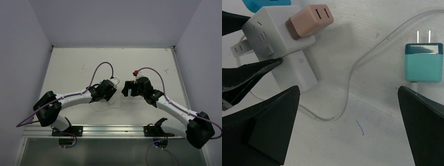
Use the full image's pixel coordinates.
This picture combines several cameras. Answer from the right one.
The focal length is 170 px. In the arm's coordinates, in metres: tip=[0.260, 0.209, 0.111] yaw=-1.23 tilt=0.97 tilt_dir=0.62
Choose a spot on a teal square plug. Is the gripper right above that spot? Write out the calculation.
Teal square plug: pixel (424, 62)
Going straight down, the gripper lands at: (375, 85)
Error right in the image ≈ 0.062 m
Error up in the image ≈ 0.029 m
Image right, in the arm's axes = (cos(yaw), sin(yaw)) = (cos(-1.23), sin(-1.23)) = (0.334, -0.942)
Image up, in the arm's axes = (-sin(yaw), cos(yaw)) = (0.942, 0.334)
Move = error right · image right + error up · image up = 0.062 · (0.334, -0.942) + 0.029 · (0.942, 0.334) = (0.048, -0.049) m
New position = tip + move = (0.260, 0.209) + (0.048, -0.049) = (0.308, 0.160) m
Length of the move = √(0.048² + (-0.049)²) = 0.069 m
Lined up (within 0.02 m)? 0.069 ≥ 0.02, so no
